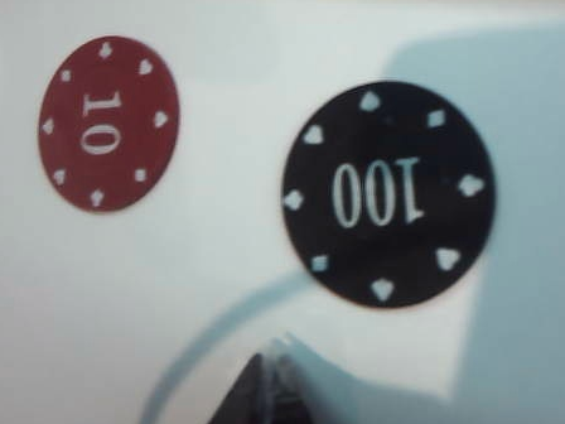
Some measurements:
Q1. In a horizontally flipped copy of this photo, is the dark red chip at (110, 104) to the right or left of the black chip at (390, 186)?
A1. right

Q2. If I poke the black chip at (390, 186) on its right side, will it slide toward the centre of the photo?
A2. yes

Q3. Which half, bottom or top, does the dark red chip at (110, 104) occupy after the frame is given a three-quarter turn clockwise?
A3. bottom

